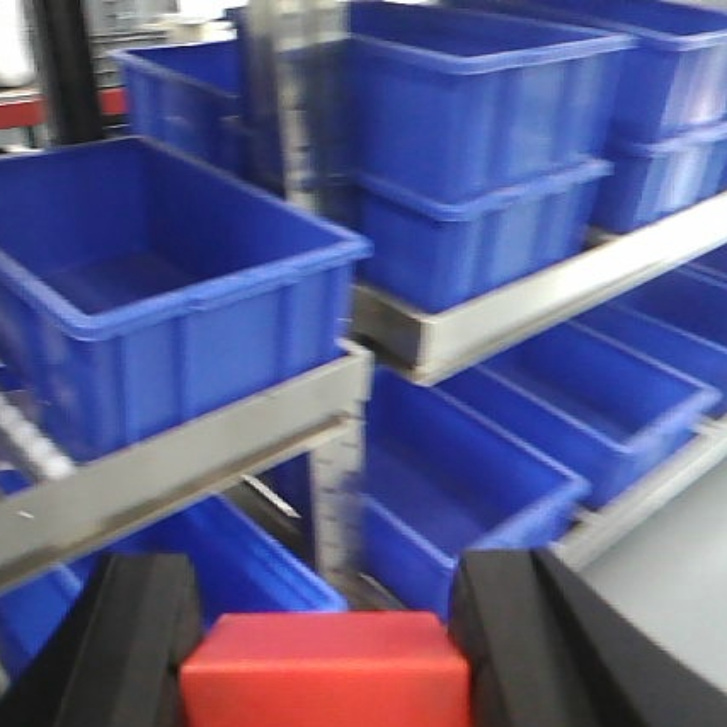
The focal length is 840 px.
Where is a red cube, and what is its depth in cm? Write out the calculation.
Pixel: (322, 714)
Endpoints: (186, 715), (469, 715)
Span in pixels = 469 - 186 = 283 px
True span ~ 3.2 cm
Distance = focal length * true span / span in pixels = 840 * 3.2 / 283 = 9.5 cm
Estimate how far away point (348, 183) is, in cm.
111.0
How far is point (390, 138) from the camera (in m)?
1.053
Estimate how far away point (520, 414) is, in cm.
163.6
